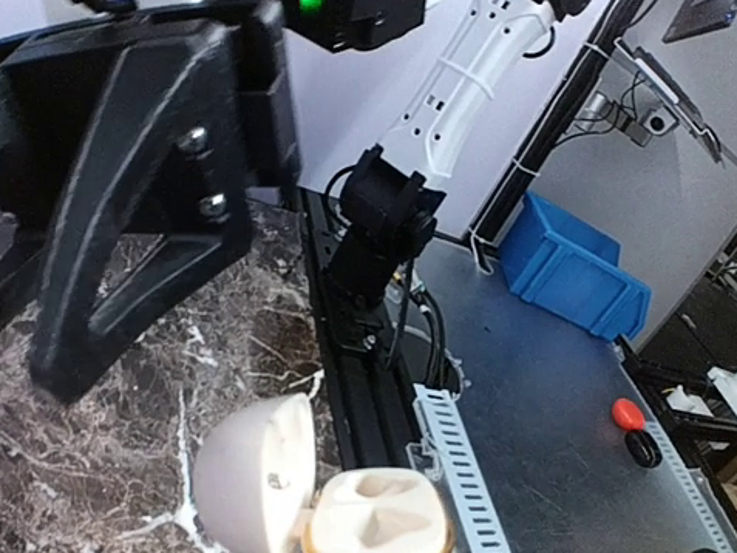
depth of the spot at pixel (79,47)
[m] Estimated at 0.114 meters.
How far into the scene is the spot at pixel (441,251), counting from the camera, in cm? That's 74.6 centimeters.
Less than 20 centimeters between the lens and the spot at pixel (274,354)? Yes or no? No
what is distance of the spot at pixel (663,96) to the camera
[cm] About 60.5 centimeters from the camera.
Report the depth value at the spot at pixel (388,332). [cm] I'd say 50.9 centimeters.
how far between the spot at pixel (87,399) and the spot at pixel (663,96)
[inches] Best guess: 28.5 inches.
